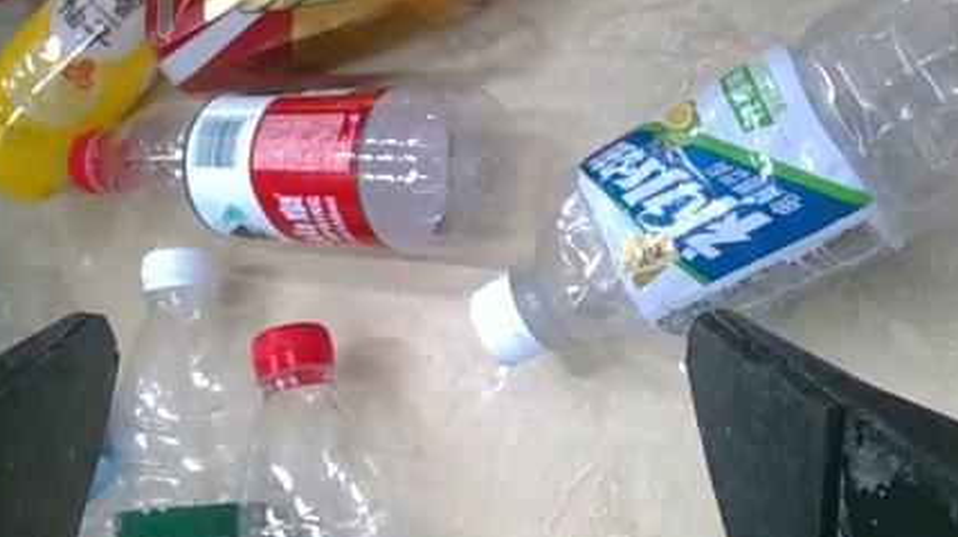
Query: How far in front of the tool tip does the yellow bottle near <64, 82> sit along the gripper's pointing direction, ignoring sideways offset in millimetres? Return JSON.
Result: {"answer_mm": 265}
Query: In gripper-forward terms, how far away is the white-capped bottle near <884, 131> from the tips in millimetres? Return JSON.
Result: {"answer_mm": 96}
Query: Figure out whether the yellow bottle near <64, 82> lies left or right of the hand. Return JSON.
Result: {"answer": "left"}
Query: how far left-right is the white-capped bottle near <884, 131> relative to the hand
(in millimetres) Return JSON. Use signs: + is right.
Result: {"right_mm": 126}
